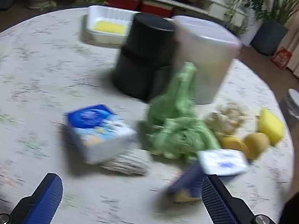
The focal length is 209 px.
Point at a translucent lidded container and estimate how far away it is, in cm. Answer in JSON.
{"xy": [207, 58], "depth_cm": 28.9}
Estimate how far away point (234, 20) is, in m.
2.070
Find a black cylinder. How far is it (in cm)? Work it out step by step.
Location: (144, 58)
Edge pixels: (120, 48), (171, 65)
Size in the image = √((171 - 120)² + (65 - 48)²) = 54 px
Physical size ≈ 8.0 cm
Depth = focal length · physical size / size in the image = 209 · 8.0 / 54 = 31.0 cm
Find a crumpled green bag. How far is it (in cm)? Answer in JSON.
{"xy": [176, 122], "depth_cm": 23.5}
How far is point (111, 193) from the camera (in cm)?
20.9
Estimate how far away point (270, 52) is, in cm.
238.7
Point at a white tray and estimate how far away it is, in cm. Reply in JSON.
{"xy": [110, 26], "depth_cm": 43.7}
